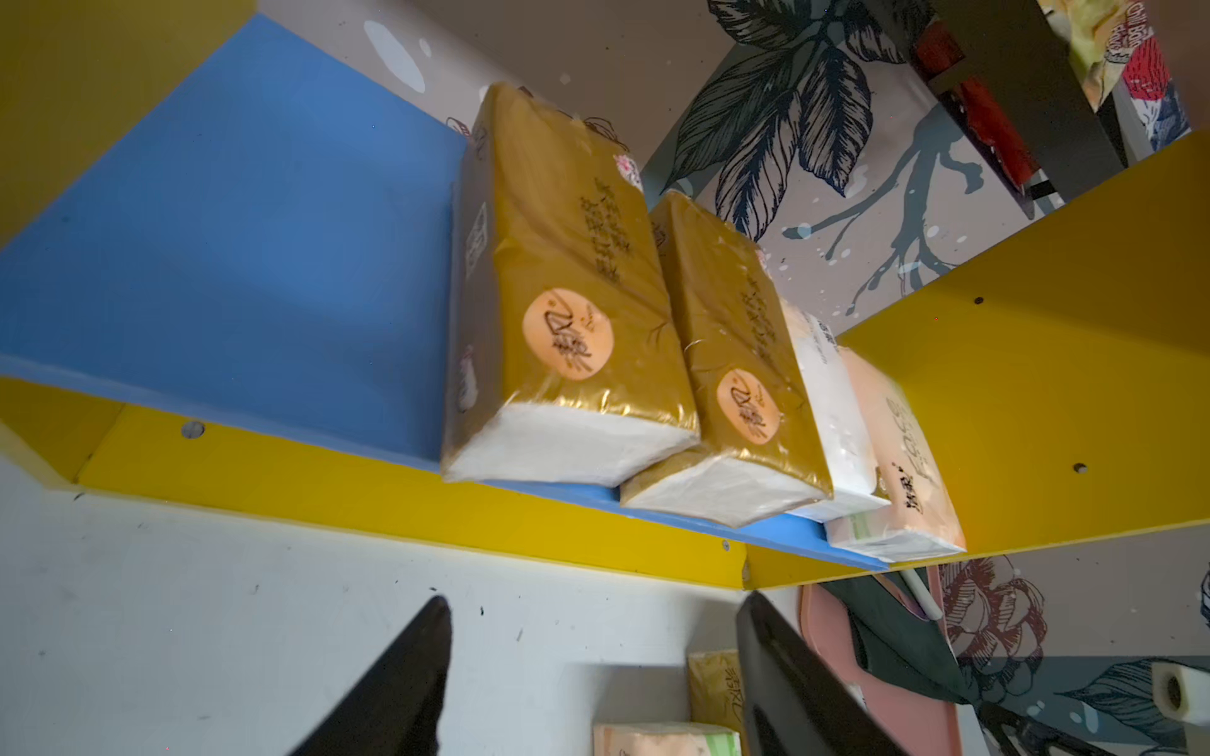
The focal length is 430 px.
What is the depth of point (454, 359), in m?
0.170
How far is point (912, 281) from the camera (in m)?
0.680
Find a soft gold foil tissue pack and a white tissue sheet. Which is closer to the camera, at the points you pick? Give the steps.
Soft gold foil tissue pack: at (754, 470), depth ≈ 17.5 cm
White tissue sheet: at (825, 376), depth ≈ 27.4 cm
Comparison: 17.5 < 27.4
Answer: soft gold foil tissue pack
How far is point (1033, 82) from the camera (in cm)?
28.1
